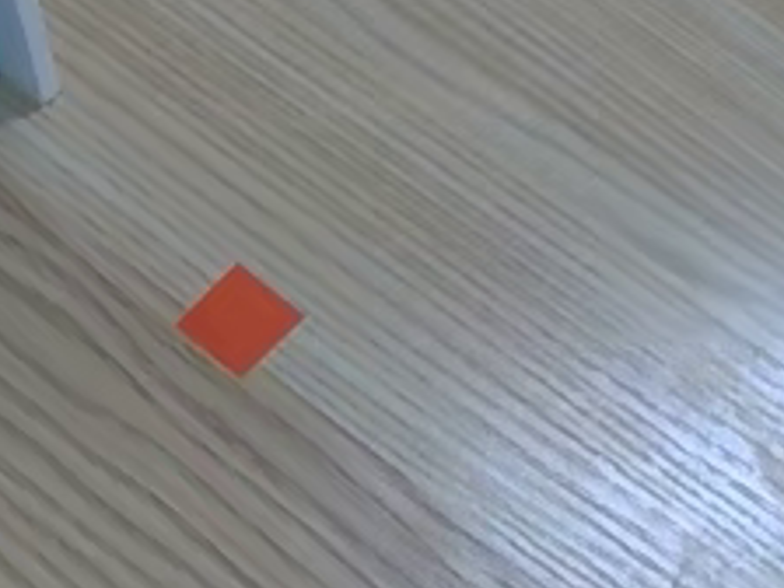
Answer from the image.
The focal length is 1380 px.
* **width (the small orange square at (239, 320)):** 1.9 centimeters
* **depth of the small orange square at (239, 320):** 29.8 centimeters
